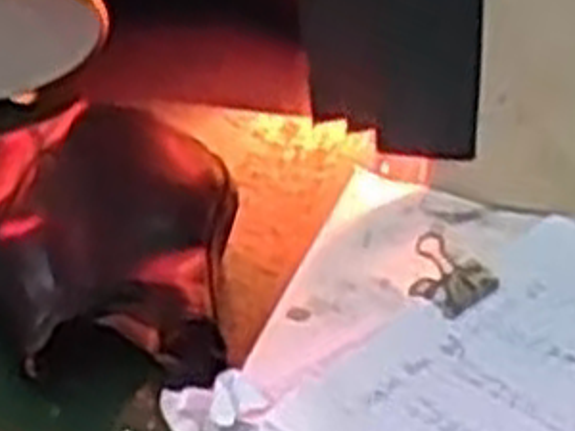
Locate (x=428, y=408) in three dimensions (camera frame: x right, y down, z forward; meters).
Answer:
(0.060, 0.082, 0.632)

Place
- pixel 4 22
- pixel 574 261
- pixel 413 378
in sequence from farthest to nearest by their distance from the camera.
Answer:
pixel 4 22
pixel 574 261
pixel 413 378

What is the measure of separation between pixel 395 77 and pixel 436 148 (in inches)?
1.73

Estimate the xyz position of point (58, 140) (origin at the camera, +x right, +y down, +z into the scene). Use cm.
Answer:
(-12.1, -4.0, 77.9)

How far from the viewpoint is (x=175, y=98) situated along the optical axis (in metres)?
0.952

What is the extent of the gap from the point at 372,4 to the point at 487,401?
0.210m

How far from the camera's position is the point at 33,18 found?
932 mm

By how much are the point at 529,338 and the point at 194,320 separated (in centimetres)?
15.3

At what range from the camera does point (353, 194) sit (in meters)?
0.784

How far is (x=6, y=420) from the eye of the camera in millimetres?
691

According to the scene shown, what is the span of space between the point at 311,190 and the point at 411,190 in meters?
0.085

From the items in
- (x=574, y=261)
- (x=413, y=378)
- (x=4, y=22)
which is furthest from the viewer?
(x=4, y=22)

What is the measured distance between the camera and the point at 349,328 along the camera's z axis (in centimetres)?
68.3

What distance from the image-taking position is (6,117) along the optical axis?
95.9 centimetres

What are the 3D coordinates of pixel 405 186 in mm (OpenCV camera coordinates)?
(62, -15, 785)

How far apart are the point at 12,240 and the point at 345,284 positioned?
0.553 ft

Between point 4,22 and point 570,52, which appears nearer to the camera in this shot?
point 570,52

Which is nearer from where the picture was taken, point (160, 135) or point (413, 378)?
point (413, 378)

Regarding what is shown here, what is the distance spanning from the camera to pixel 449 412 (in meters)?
0.630

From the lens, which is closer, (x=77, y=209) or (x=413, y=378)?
(x=413, y=378)

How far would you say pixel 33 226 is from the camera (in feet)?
2.384

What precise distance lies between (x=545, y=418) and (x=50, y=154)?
11.63 inches

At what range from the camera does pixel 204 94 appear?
94.3 cm
